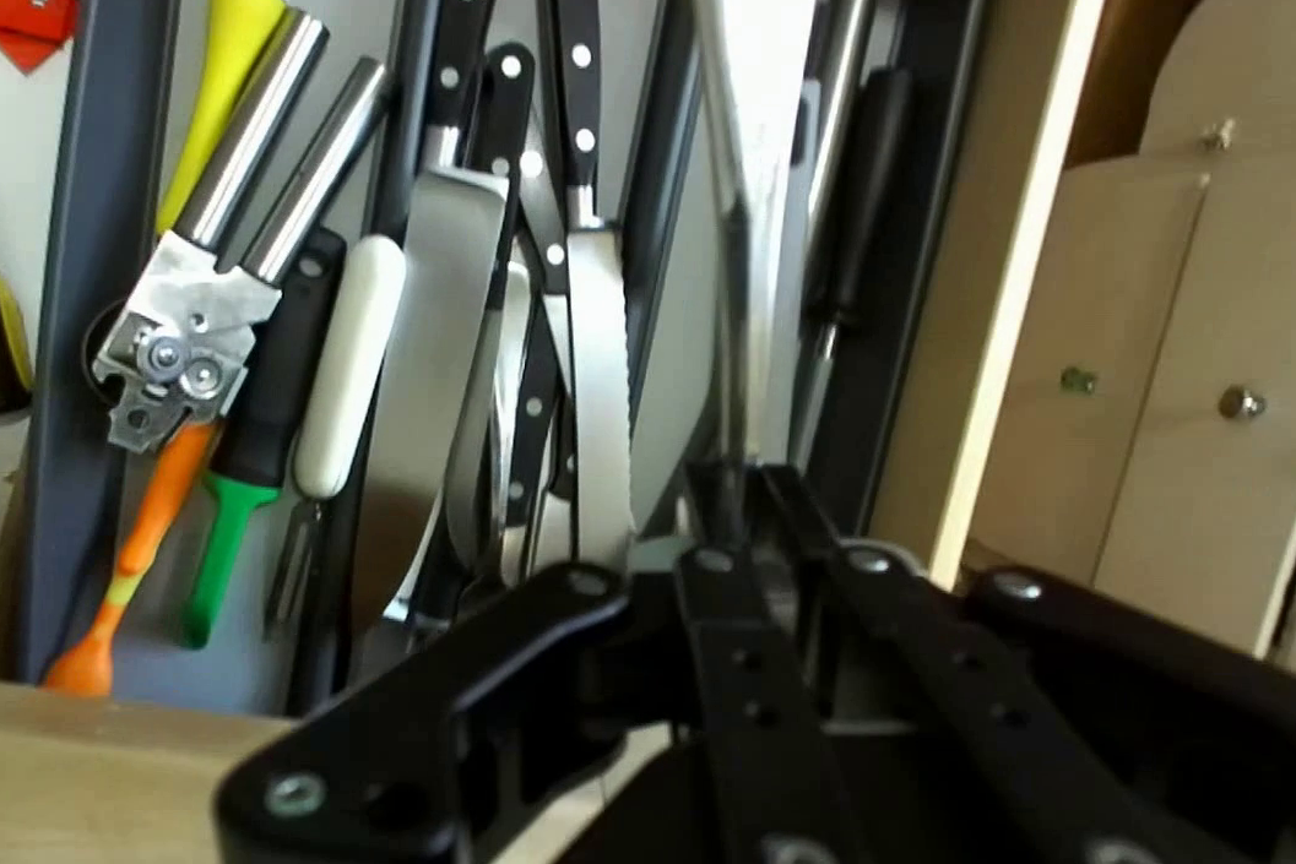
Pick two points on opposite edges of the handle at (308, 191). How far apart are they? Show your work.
Actual size ≈ 9.9 cm
Edge pixels: (258, 278), (383, 65)
Size in the image = √((383 - 258)² + (278 - 65)²) = 247 px
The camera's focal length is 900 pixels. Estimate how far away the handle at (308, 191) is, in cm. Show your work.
Depth = focal length × actual size / size in the image = 900 × 9.9 / 247 = 36.1 cm
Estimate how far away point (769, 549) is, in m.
0.151
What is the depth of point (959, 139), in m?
0.378
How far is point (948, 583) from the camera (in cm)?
36.1
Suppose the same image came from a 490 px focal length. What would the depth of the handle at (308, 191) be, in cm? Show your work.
Depth = focal length × actual size / size in the image = 490 × 9.9 / 247 = 19.6 cm
